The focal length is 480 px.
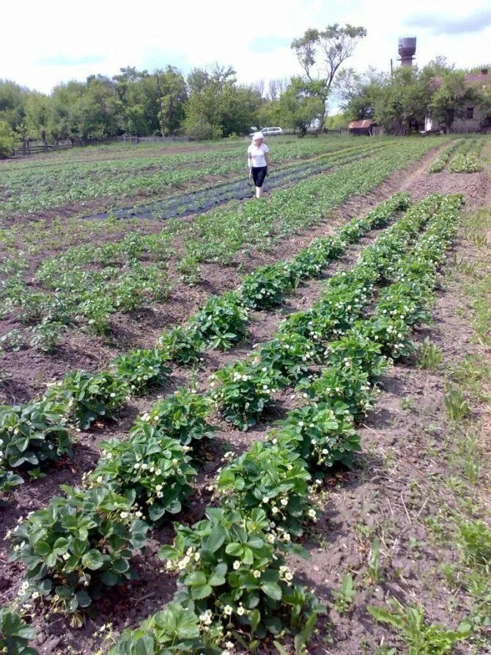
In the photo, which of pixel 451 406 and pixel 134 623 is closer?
pixel 134 623

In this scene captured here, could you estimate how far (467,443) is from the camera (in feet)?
13.3

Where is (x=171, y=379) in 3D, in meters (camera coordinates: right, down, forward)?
(-0.80, 0.57, 5.20)

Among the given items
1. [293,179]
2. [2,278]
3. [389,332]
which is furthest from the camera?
[293,179]

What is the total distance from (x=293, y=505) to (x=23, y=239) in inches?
406

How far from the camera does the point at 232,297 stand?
21.2 feet

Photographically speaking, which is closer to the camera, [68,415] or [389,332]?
[68,415]

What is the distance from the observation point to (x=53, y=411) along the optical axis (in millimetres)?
3670

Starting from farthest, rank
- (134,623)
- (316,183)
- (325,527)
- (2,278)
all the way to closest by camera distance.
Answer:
(316,183) > (2,278) > (325,527) > (134,623)

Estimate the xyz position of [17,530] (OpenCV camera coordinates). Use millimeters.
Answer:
(-1315, 1167, 2750)

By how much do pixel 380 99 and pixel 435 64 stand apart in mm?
9128

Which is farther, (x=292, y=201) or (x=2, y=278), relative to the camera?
(x=292, y=201)

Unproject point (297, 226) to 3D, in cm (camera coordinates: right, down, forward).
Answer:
(130, -256, 1204)

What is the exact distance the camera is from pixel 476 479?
363 cm

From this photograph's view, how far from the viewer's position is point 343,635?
2.51m

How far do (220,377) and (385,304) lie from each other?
273 cm

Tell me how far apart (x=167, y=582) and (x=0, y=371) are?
300 cm

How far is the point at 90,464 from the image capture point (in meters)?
3.87

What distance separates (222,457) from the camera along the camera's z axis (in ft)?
13.0

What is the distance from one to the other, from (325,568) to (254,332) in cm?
384

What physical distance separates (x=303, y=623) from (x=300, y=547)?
364 millimetres

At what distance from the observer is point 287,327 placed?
561 centimetres

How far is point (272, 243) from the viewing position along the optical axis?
1036 cm
